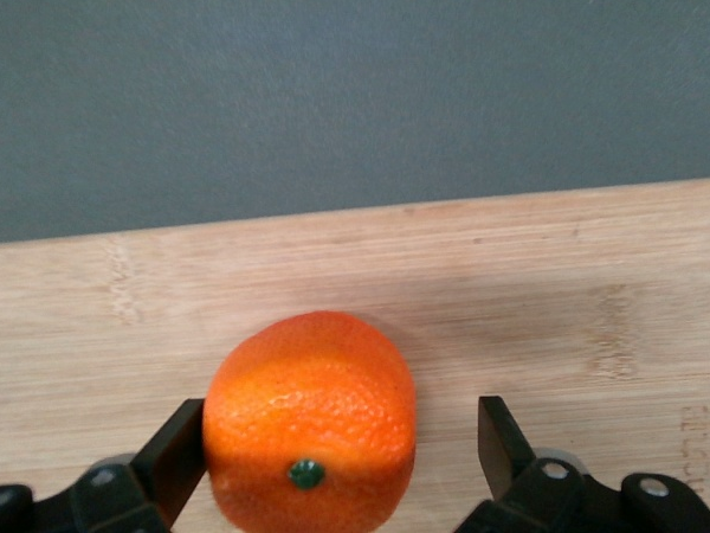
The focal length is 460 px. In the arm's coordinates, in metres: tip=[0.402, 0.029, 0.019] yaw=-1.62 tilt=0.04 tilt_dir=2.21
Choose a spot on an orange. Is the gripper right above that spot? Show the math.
Orange: pixel (314, 419)
Spot straight below the gripper: (346, 427)
Offset right in the picture ≈ -0.003 m
Offset up in the picture ≈ 0.024 m
Picture right, in the arm's axes = (cos(yaw), sin(yaw)) = (cos(-1.62), sin(-1.62)) = (-0.049, -0.999)
Picture up, in the arm's axes = (-sin(yaw), cos(yaw)) = (0.999, -0.049)
Move = offset right × picture right + offset up × picture up = -0.003 × (-0.049, -0.999) + 0.024 × (0.999, -0.049) = (0.024, 0.002) m
New position = tip + move = (0.402, 0.029) + (0.024, 0.002) = (0.426, 0.031) m
Distance to move = √(0.024² + 0.002²) = 0.024 m
Lined up (within 0.02 m)? 0.024 ≥ 0.02, so no
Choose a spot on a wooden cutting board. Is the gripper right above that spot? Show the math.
Wooden cutting board: pixel (525, 286)
Spot straight below the gripper: (346, 427)
Offset right in the picture ≈ 0.067 m
Offset up in the picture ≈ 0.048 m
Picture right, in the arm's axes = (cos(yaw), sin(yaw)) = (cos(-1.62), sin(-1.62)) = (-0.049, -0.999)
Picture up, in the arm's axes = (-sin(yaw), cos(yaw)) = (0.999, -0.049)
Move = offset right × picture right + offset up × picture up = 0.067 × (-0.049, -0.999) + 0.048 × (0.999, -0.049) = (0.045, -0.069) m
New position = tip + move = (0.402, 0.029) + (0.045, -0.069) = (0.447, -0.040) m
Distance to move = √(0.045² + (-0.069)²) = 0.082 m
Lined up (within 0.02 m)? 0.082 ≥ 0.02, so no
